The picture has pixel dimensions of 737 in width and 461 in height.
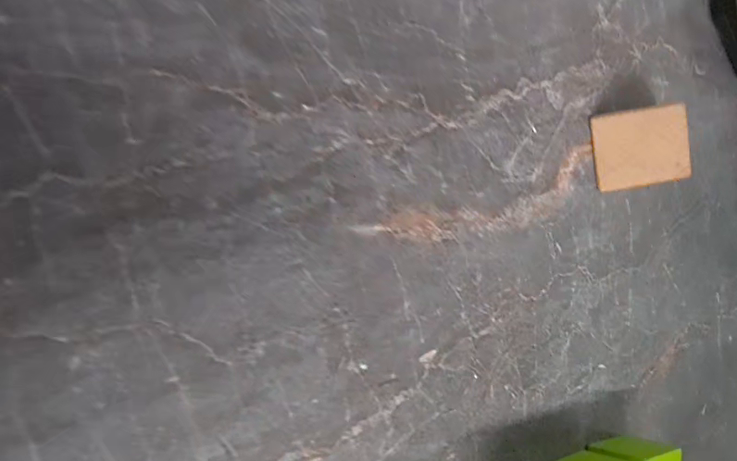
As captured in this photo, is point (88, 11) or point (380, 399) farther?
point (380, 399)

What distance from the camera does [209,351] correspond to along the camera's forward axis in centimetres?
16.0

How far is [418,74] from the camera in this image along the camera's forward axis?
199 millimetres

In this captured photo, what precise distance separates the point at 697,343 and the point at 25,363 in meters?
0.29

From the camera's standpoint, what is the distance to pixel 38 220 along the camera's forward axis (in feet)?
0.47

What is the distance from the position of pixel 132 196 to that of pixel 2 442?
52mm

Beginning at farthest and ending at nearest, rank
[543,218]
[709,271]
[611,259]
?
[709,271] > [611,259] > [543,218]

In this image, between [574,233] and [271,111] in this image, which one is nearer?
[271,111]

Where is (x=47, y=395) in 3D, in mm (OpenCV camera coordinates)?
(-62, 32, 143)

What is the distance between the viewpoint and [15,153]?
143 mm

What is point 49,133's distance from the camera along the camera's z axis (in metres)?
0.15

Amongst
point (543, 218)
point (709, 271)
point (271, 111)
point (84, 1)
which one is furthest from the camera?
point (709, 271)

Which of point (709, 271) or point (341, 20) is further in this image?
point (709, 271)

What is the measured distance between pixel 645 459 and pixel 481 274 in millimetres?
98

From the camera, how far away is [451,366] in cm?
20.2

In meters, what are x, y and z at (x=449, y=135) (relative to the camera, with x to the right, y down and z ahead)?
(0.028, -0.028, 0.206)

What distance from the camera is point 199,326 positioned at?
0.523 feet

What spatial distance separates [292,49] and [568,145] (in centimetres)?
11.7

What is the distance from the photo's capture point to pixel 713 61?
315 mm

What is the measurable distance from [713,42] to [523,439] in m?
0.23

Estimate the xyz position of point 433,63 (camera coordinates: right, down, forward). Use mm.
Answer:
(23, -48, 203)

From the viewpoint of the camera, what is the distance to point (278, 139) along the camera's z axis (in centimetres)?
17.3
